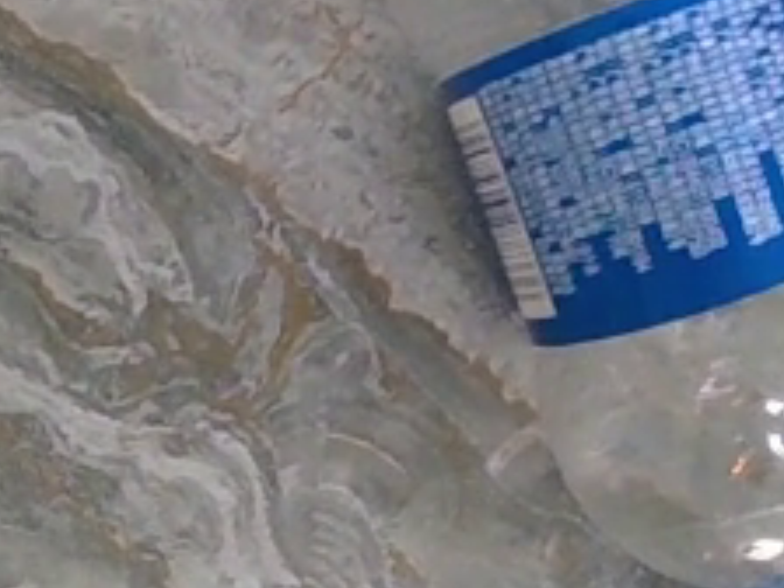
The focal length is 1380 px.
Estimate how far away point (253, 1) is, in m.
0.209
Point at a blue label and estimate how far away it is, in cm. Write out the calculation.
Position in the image: (670, 162)
Edges: (615, 12), (722, 301)
Apparent span = √((722 − 615)² + (301 − 12)²) = 308 px
Physical span ≈ 4.0 cm
Distance = focal length × physical span ÷ apparent span = 1380 × 4.0 ÷ 308 = 17.9 cm
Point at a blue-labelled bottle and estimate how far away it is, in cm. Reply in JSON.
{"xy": [750, 379], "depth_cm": 17.8}
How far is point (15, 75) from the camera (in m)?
0.184
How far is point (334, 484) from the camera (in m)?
0.194
